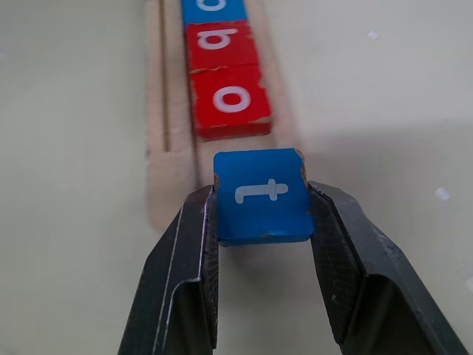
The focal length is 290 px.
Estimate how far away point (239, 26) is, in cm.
13.8
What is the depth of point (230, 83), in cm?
12.3
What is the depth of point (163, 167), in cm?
11.3
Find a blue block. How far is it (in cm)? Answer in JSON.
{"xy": [263, 200], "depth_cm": 9.2}
